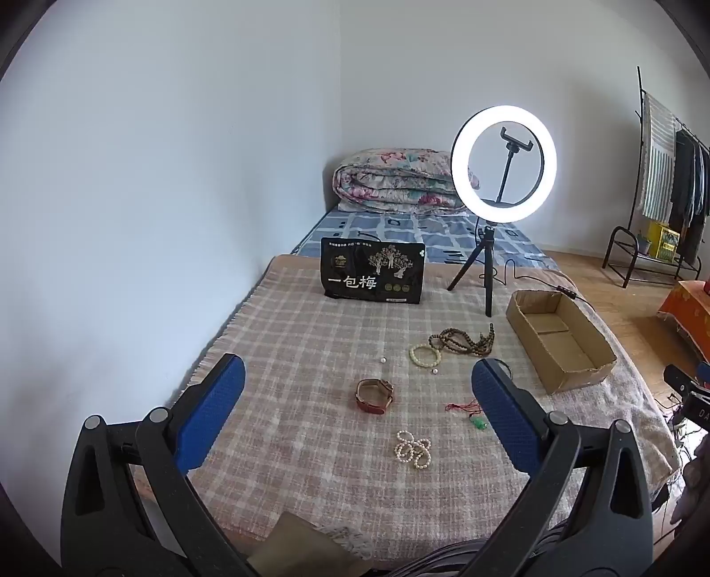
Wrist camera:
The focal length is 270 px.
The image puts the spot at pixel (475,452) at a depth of 30 cm.
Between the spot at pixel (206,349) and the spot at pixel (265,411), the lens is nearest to the spot at pixel (265,411).
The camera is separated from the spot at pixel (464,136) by 43 cm.
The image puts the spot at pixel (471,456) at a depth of 30 cm.
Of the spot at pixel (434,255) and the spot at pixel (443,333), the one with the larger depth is the spot at pixel (434,255).
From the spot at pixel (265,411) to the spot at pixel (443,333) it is 37 cm.
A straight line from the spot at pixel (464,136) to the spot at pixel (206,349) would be 67 cm long.
